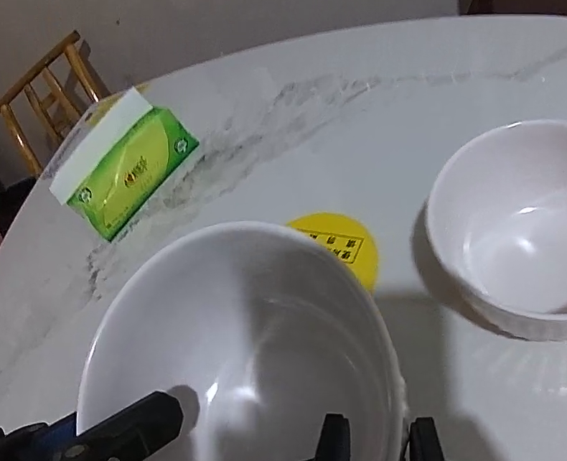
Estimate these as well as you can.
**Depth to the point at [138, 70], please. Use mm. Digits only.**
1359

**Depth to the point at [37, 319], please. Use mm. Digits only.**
432

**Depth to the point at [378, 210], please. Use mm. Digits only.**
291

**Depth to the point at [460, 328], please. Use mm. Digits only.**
216

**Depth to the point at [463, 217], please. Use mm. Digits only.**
213

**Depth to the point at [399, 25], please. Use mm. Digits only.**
441

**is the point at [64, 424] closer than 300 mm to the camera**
yes

